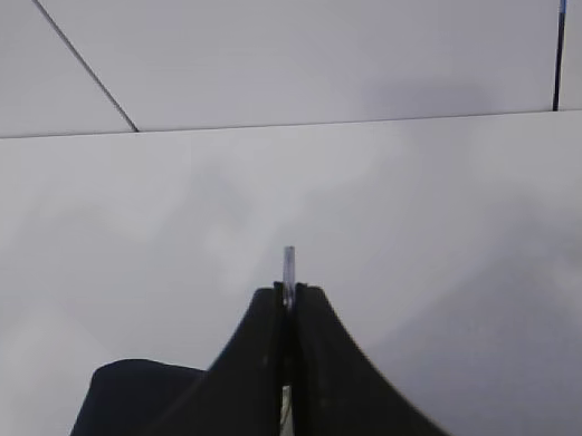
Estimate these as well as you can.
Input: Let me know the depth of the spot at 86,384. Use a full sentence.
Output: Seen from the camera, the spot at 86,384 lies at a depth of 423 mm.
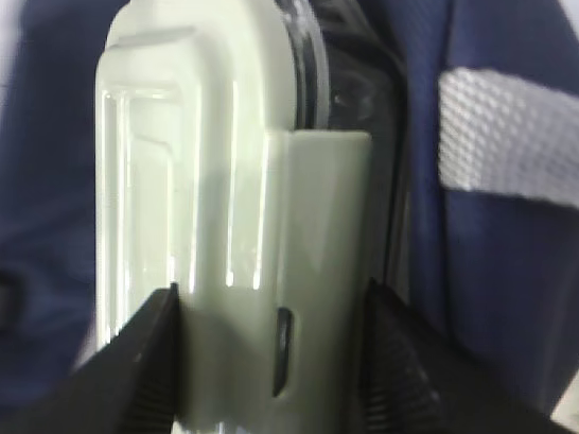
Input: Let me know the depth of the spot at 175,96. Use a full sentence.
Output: Seen from the camera, the spot at 175,96 lies at a depth of 105 mm.
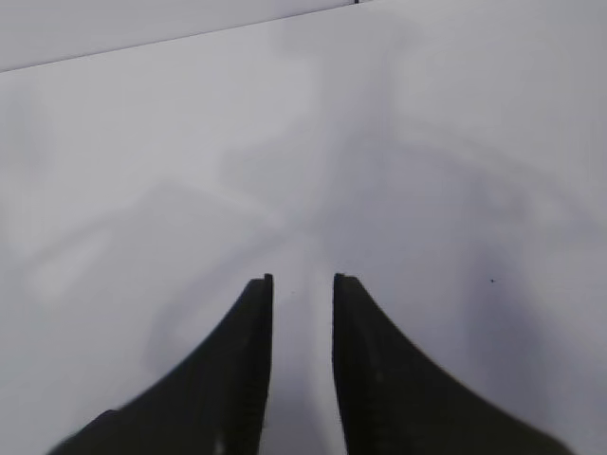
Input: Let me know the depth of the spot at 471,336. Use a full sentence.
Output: Seen from the camera, the spot at 471,336 lies at a depth of 240 mm.
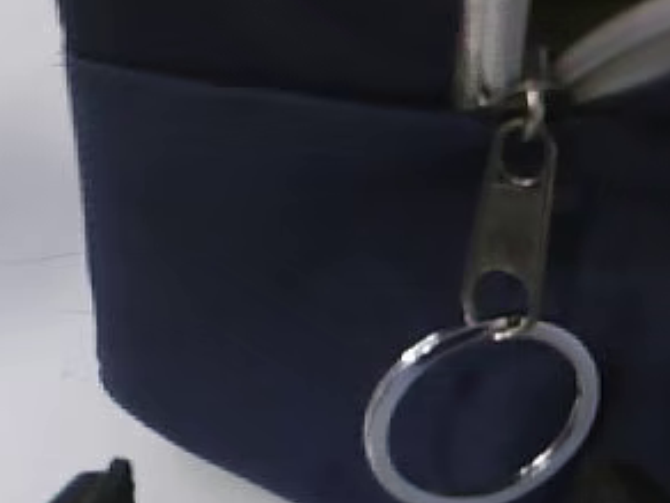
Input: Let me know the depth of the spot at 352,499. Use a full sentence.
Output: Seen from the camera, the spot at 352,499 lies at a depth of 169 mm.
